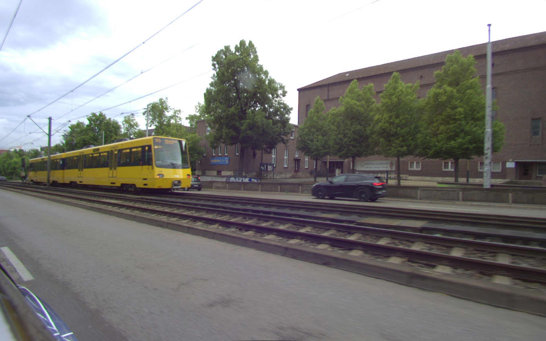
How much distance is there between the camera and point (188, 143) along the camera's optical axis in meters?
17.2

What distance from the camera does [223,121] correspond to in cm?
2968

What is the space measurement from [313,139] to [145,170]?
65.6ft

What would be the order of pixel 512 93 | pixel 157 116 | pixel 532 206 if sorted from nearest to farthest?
pixel 532 206 → pixel 512 93 → pixel 157 116

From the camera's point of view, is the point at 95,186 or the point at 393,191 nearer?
the point at 393,191

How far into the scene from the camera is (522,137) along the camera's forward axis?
34905 mm

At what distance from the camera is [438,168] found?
40616mm

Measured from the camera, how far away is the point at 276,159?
4192cm

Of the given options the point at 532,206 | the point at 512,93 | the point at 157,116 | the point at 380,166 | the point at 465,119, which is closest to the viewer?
the point at 532,206

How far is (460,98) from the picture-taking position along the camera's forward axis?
23346 millimetres

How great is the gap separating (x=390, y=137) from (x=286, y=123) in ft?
35.3

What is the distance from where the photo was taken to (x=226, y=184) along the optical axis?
91.4ft

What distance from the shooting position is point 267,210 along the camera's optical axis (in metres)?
9.56

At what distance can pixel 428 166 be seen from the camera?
136ft

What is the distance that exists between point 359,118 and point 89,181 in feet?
84.2

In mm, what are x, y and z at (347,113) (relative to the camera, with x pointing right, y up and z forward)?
(8030, 5518, 28799)

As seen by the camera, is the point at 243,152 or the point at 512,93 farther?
the point at 512,93

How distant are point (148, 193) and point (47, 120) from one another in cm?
2213

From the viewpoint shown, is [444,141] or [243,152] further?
[243,152]

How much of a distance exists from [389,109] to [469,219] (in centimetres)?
2218

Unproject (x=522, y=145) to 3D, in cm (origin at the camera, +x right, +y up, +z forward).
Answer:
(3121, 287, 3494)

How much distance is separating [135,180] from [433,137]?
23418mm

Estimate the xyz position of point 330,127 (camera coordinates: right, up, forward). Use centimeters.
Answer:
(670, 445, 3069)
